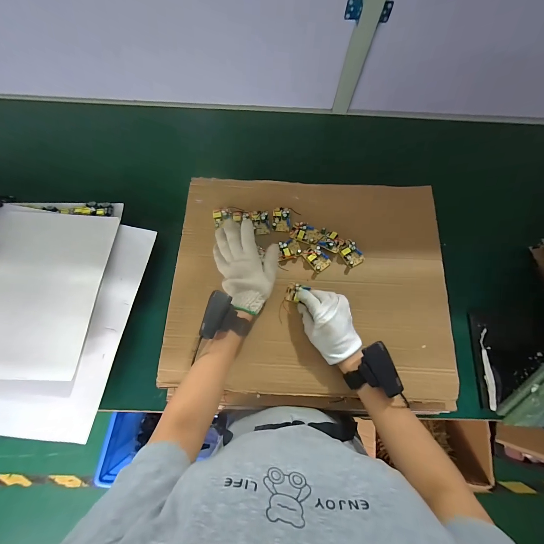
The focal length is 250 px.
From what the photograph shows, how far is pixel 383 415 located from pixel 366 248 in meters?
0.346

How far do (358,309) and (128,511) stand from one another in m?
0.506

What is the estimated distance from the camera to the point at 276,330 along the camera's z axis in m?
0.458

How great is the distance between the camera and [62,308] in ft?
1.541

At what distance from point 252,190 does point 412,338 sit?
1.448 ft

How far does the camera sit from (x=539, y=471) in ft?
3.744

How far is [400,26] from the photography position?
3.445ft

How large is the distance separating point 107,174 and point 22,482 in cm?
130.7

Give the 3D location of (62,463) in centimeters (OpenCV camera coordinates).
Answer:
(-88.2, 80.7, 104.8)

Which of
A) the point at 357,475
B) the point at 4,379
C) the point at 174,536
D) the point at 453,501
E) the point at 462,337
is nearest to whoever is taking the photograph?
the point at 174,536

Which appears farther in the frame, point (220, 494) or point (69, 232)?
point (69, 232)

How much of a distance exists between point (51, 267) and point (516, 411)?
945 millimetres

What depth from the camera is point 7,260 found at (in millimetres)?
486

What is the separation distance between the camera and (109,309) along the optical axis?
49.8 cm

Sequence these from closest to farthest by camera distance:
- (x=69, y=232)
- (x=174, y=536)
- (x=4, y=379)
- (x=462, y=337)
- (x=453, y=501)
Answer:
(x=174, y=536) < (x=453, y=501) < (x=4, y=379) < (x=69, y=232) < (x=462, y=337)

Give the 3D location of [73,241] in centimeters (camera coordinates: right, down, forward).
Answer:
(-40.2, -6.2, 50.5)

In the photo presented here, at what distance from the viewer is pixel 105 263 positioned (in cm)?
51.0

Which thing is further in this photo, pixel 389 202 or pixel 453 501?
pixel 389 202

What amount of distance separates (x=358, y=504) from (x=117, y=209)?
0.657 meters

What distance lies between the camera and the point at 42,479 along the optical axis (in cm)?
103.4

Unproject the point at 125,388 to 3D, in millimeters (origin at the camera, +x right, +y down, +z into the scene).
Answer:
(-298, 238, 508)

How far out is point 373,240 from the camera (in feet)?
1.858

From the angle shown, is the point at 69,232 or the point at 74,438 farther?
the point at 69,232
